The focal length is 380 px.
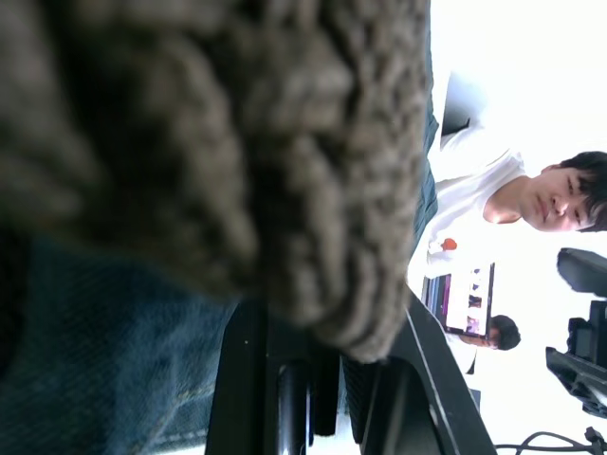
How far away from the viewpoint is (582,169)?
0.82 m

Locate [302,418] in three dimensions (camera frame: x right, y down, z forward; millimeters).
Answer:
(0, 33, 63)

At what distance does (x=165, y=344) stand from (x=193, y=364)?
13 millimetres

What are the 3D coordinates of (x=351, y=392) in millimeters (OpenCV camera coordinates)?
(9, 31, 68)

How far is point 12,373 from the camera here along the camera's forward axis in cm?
6.5

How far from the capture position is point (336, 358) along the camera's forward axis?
68mm

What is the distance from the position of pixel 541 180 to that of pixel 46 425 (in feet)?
3.37

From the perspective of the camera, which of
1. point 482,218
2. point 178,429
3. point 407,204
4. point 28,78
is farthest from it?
point 482,218

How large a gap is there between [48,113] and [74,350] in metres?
0.05

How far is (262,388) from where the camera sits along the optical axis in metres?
0.06

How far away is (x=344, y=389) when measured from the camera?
71mm

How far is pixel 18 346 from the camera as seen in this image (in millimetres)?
66

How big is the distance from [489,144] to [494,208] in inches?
6.75

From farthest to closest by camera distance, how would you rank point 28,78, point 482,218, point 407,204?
point 482,218 → point 407,204 → point 28,78

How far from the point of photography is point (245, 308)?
6.9 cm

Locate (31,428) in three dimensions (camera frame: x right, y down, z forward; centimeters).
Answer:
(-5.0, 3.8, 6.7)

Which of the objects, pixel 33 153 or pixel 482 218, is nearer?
pixel 33 153

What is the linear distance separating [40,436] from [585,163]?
1.04 m

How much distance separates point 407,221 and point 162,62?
45mm

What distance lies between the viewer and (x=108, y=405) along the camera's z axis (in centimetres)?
7.4

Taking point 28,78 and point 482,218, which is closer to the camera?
point 28,78

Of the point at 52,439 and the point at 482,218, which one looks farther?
the point at 482,218

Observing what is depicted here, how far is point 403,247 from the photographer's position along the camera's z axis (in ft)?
0.21
